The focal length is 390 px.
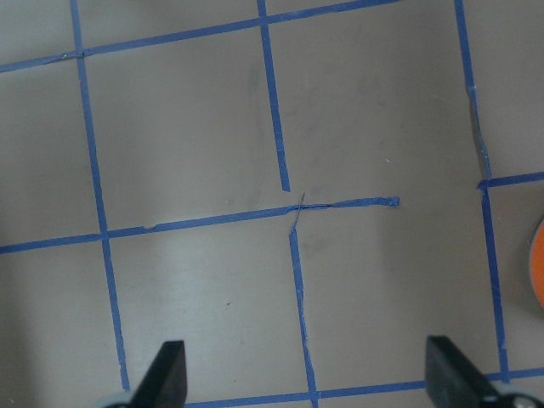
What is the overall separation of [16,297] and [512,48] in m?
0.702

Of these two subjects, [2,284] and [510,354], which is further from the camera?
[2,284]

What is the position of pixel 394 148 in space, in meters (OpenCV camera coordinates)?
(0.148, -0.069, 0.481)

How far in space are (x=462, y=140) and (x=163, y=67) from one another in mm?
382

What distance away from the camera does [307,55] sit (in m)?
0.488

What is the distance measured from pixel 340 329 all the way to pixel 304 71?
322 millimetres

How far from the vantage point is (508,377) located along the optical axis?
472 mm

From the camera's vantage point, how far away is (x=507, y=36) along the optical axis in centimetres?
46.9

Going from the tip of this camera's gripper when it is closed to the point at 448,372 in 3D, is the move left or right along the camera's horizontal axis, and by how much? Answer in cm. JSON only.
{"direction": "right", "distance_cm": 4.4}

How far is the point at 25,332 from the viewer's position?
0.522m

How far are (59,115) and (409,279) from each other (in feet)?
1.618

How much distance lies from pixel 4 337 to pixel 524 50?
754mm

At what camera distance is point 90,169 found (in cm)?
51.2

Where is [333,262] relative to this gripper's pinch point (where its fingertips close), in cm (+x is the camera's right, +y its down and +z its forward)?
(6.3, 1.3, 32.7)

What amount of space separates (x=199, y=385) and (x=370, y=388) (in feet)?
0.704

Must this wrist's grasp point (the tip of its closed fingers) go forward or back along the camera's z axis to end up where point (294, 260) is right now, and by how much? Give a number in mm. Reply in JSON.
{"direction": "forward", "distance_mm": 331}

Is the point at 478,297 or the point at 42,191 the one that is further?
the point at 42,191

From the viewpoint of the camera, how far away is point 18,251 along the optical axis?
0.522 metres

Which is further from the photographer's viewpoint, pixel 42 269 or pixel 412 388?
pixel 42 269

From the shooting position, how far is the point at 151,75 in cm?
50.5

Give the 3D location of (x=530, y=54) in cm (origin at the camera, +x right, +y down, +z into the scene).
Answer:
(30.7, -17.9, 46.7)

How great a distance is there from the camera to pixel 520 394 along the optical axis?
104 millimetres

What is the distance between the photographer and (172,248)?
1.655ft

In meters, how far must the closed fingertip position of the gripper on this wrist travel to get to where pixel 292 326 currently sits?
0.345

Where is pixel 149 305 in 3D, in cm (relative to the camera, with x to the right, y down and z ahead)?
(-15.9, 12.9, 50.8)
